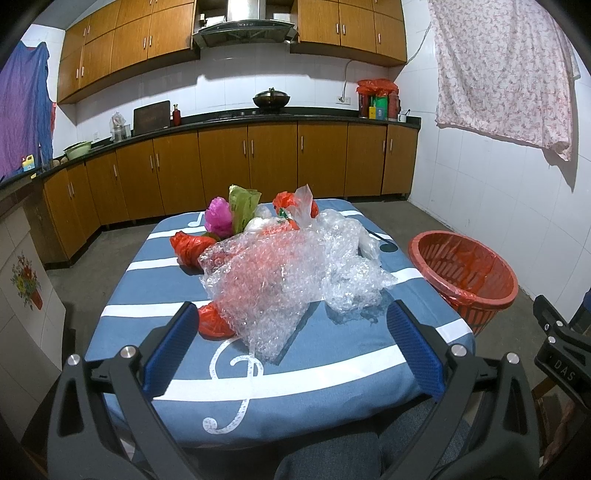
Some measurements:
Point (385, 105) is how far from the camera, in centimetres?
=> Somewhere near 183.7 centimetres.
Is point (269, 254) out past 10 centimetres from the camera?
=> yes
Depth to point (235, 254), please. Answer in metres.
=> The camera is 0.254 metres from point (235, 254).
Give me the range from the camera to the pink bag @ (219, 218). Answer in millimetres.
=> It's about 373 millimetres away.
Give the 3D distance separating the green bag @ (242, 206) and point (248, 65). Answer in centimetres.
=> It comes to 206.8 centimetres.
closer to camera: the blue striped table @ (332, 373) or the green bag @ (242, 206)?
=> It looks like the blue striped table is nearer.
